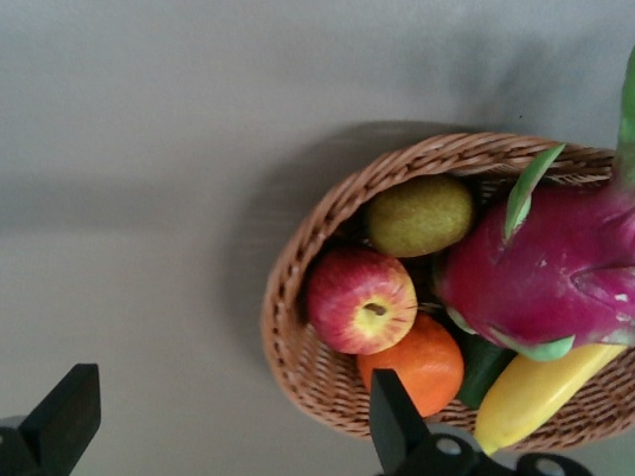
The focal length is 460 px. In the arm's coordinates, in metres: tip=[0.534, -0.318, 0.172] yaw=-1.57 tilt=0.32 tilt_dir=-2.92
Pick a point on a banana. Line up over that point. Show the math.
Banana: pixel (530, 390)
Where the gripper would land: (230, 212)
Gap right in the image: about 0.187 m
Gap up in the image: about -0.098 m
Image right, in the arm's axes = (cos(yaw), sin(yaw)) = (cos(-1.57), sin(-1.57)) = (0.001, -1.000)
Image up, in the arm's axes = (-sin(yaw), cos(yaw)) = (1.000, 0.001)
Move = gap right * image right + gap up * image up = 0.187 * (0.001, -1.000) + (-0.098) * (1.000, 0.001) = (-0.098, -0.187) m
Target = tip + move = (0.534, -0.318) + (-0.098, -0.187) = (0.436, -0.505) m
Distance to move = sqrt((-0.098)^2 + (-0.187)^2) = 0.211 m
Lined up before the move (within 0.02 m)? 0.211 >= 0.02, so no
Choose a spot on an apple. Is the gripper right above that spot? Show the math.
Apple: pixel (361, 304)
Where the gripper would land: (230, 212)
Gap right in the image: about 0.078 m
Gap up in the image: about -0.037 m
Image right, in the arm's axes = (cos(yaw), sin(yaw)) = (cos(-1.57), sin(-1.57)) = (0.001, -1.000)
Image up, in the arm's axes = (-sin(yaw), cos(yaw)) = (1.000, 0.001)
Move = gap right * image right + gap up * image up = 0.078 * (0.001, -1.000) + (-0.037) * (1.000, 0.001) = (-0.037, -0.078) m
Target = tip + move = (0.534, -0.318) + (-0.037, -0.078) = (0.497, -0.396) m
Distance to move = sqrt((-0.037)^2 + (-0.078)^2) = 0.086 m
Lined up (within 0.02 m)? 0.086 >= 0.02, so no
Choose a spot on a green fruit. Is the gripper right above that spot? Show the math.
Green fruit: pixel (419, 216)
Where the gripper would land: (230, 212)
Gap right in the image: about 0.109 m
Gap up in the image: about 0.019 m
Image right, in the arm's axes = (cos(yaw), sin(yaw)) = (cos(-1.57), sin(-1.57)) = (0.001, -1.000)
Image up, in the arm's axes = (-sin(yaw), cos(yaw)) = (1.000, 0.001)
Move = gap right * image right + gap up * image up = 0.109 * (0.001, -1.000) + 0.019 * (1.000, 0.001) = (0.019, -0.109) m
Target = tip + move = (0.534, -0.318) + (0.019, -0.109) = (0.553, -0.427) m
Distance to move = sqrt(0.019^2 + (-0.109)^2) = 0.111 m
Lined up (within 0.02 m)? 0.111 >= 0.02, so no
